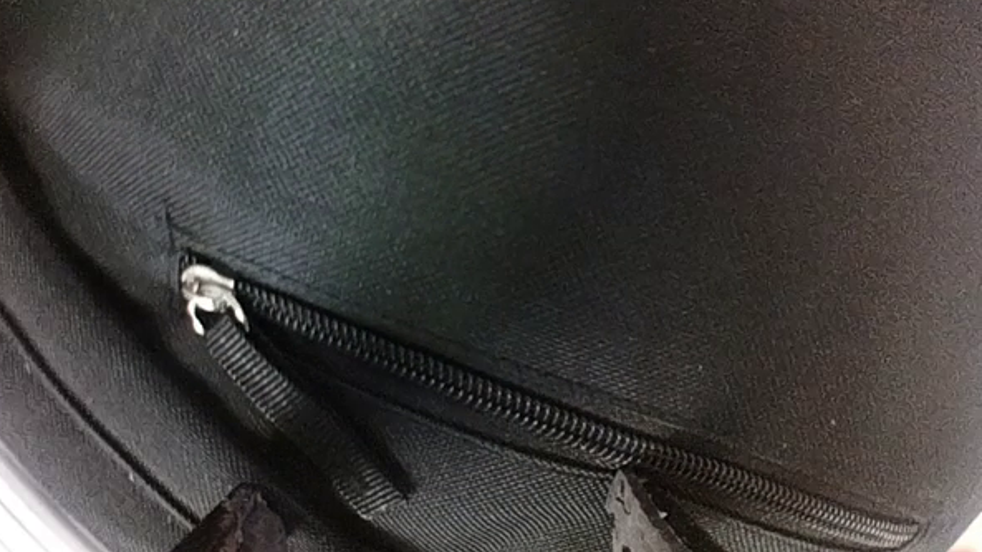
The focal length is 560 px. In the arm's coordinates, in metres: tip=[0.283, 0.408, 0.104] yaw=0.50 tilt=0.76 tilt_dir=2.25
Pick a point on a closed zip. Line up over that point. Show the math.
Closed zip: at (552, 415)
Going straight down, the gripper lands at: (471, 518)
Gap right in the picture ≈ 0.016 m
Gap up in the picture ≈ 0.020 m
Picture right, in the arm's axes = (cos(yaw), sin(yaw)) = (cos(0.50), sin(0.50)) = (0.878, 0.479)
Picture up, in the arm's axes = (-sin(yaw), cos(yaw)) = (-0.479, 0.878)
Move = gap right × picture right + gap up × picture up = 0.016 × (0.878, 0.479) + 0.020 × (-0.479, 0.878) = (0.004, 0.025) m
Target = tip + move = (0.283, 0.408) + (0.004, 0.025) = (0.287, 0.433) m
Length of the move = √(0.004² + 0.025²) = 0.025 m
Lined up to begin with (within 0.02 m)? 0.025 ≥ 0.02, so no
